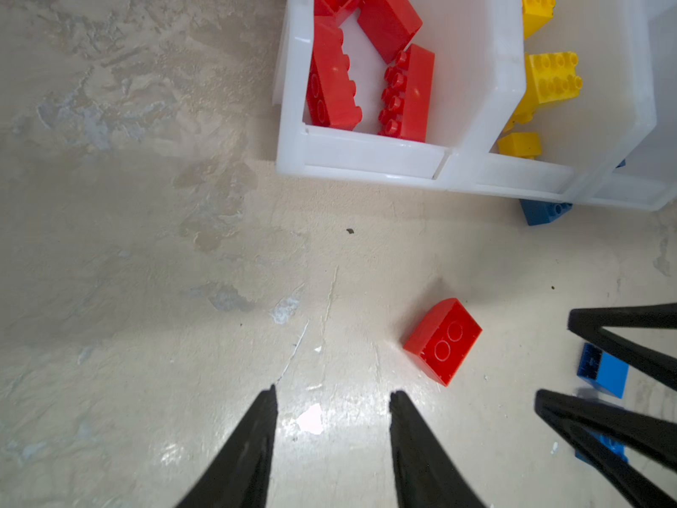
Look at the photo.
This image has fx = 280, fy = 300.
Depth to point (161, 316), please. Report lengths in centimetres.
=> Somewhere near 16.4 centimetres.
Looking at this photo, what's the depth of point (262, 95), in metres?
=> Roughly 0.189 metres.
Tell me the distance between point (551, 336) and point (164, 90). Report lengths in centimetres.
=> Close to 35.0 centimetres.
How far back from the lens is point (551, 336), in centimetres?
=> Depth: 25.8 centimetres.
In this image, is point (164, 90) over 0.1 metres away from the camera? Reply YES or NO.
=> YES
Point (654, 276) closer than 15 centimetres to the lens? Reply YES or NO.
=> NO
